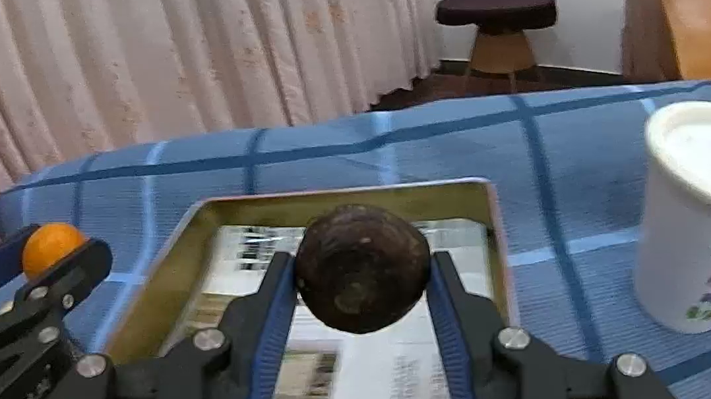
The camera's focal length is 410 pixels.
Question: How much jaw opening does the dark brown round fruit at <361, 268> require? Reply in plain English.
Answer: The dark brown round fruit at <361, 268>: about 3.8 cm.

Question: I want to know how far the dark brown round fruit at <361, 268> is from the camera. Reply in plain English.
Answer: The dark brown round fruit at <361, 268> sits about 10.9 cm away.

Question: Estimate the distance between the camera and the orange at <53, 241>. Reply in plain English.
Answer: 13.1 cm, roughly.

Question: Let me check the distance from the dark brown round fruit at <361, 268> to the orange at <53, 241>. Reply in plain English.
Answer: I'd say 13.0 cm.

